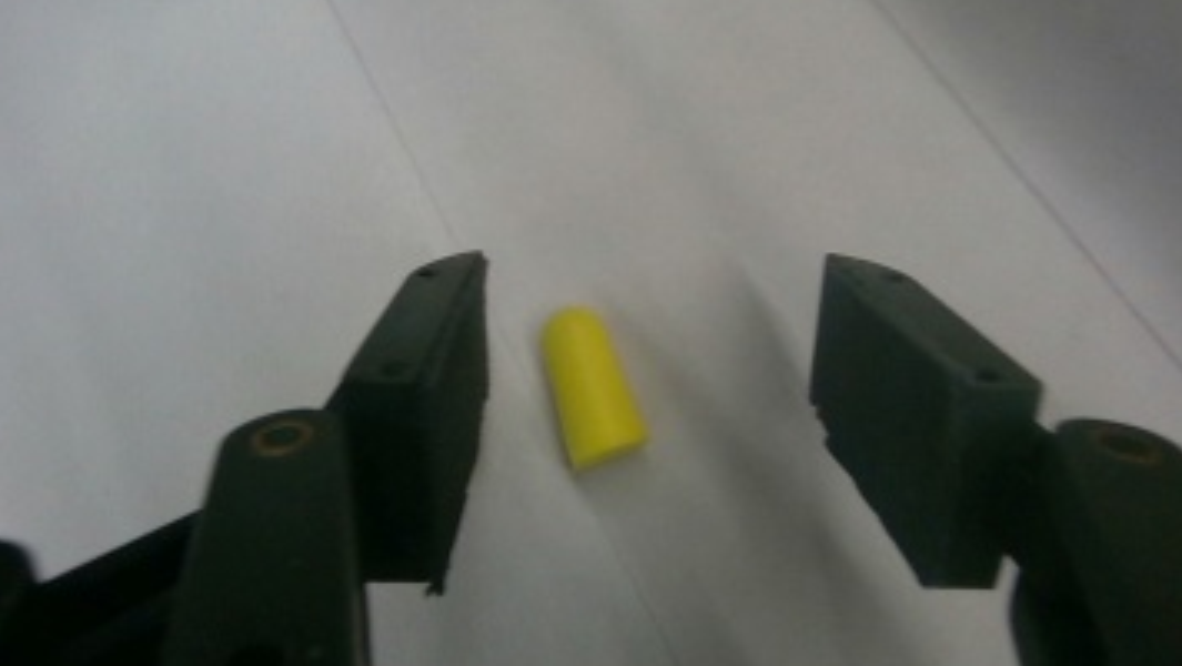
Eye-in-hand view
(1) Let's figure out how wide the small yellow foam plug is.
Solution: 1.0cm
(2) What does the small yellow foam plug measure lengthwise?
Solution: 2.4cm
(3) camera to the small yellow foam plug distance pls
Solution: 10.6cm
